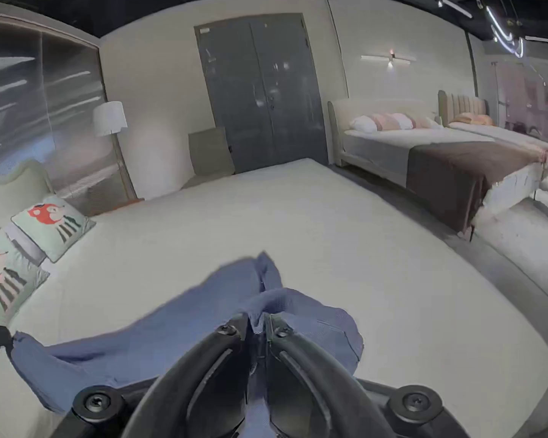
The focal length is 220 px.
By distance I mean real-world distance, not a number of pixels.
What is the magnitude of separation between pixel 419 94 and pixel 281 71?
94.34 inches

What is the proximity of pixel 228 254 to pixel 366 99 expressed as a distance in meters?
3.076

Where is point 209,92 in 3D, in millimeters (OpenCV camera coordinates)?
(-806, -1628, 2372)

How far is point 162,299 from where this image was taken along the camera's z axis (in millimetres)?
427

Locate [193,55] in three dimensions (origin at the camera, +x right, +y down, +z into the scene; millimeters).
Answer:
(-985, -2091, 2102)

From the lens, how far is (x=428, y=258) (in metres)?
0.401

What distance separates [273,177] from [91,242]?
100.5 cm

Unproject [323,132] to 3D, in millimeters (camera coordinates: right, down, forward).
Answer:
(713, -1223, 2854)

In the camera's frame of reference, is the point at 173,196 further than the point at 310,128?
No

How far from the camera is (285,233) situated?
599 mm

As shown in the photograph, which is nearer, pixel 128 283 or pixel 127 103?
pixel 128 283

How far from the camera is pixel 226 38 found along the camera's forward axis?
2.089 metres

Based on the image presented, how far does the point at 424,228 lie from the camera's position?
19.72 inches

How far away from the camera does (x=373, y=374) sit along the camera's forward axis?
226 millimetres

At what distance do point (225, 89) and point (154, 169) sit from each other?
141.1 cm

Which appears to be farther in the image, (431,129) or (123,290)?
(431,129)

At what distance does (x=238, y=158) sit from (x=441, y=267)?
275.9 cm

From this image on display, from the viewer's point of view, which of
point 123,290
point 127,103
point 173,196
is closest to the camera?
point 123,290

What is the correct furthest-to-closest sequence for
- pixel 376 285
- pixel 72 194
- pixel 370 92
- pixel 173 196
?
pixel 370 92 → pixel 72 194 → pixel 173 196 → pixel 376 285

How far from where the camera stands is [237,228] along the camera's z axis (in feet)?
2.217

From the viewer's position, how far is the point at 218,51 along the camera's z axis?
7.066 ft

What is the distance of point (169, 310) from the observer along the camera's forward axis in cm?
33.8

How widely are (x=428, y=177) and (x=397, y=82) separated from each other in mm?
2411
